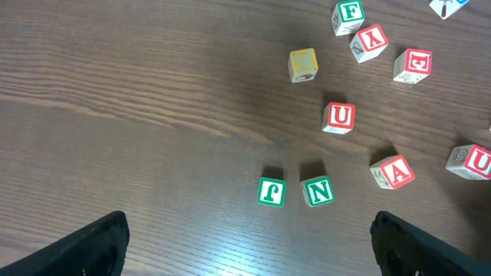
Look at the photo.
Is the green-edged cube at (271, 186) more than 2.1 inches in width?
No.
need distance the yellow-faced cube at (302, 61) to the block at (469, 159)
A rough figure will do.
~9 inches
